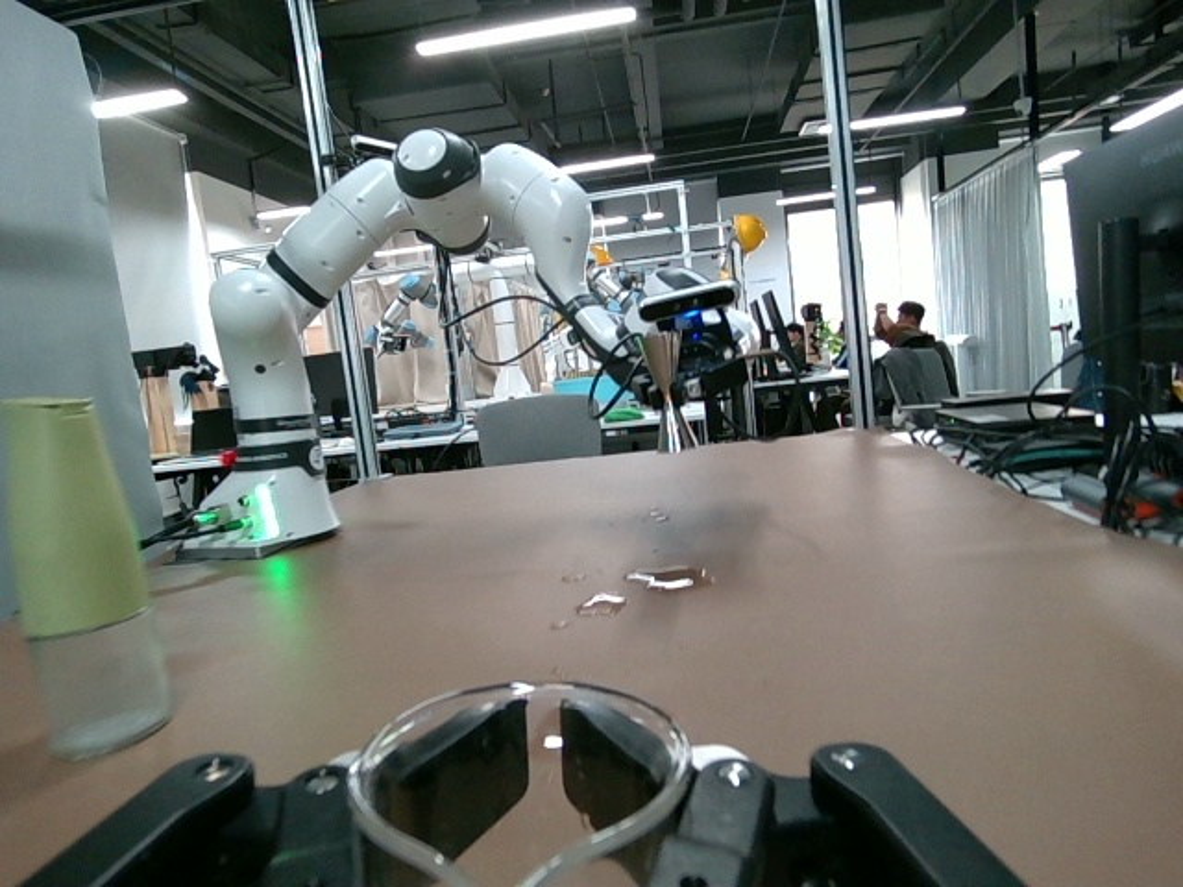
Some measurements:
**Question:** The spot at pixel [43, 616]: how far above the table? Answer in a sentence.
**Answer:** Its height is 99 millimeters.

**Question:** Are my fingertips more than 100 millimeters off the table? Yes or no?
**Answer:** Yes

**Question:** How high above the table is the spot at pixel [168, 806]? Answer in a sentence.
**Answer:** It's 164 millimeters up.

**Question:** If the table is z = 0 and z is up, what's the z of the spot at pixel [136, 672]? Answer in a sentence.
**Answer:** It's 46 millimeters up.

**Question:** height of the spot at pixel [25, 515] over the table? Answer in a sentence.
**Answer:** It's 164 millimeters up.

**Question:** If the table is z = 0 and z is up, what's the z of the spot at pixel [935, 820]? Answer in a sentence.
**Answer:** Its height is 153 millimeters.

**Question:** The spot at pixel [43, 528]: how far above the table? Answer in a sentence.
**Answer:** It's 154 millimeters up.

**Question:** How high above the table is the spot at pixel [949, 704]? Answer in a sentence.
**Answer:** Its height is 0 millimeters.

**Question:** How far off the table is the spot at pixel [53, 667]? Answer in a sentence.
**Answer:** It's 64 millimeters up.

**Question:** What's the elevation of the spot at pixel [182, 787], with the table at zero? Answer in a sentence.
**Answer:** It's 164 millimeters up.

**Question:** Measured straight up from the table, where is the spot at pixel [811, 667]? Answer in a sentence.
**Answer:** Its height is 0 millimeters.

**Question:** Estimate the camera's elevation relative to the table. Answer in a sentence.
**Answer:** It's 216 millimeters up.

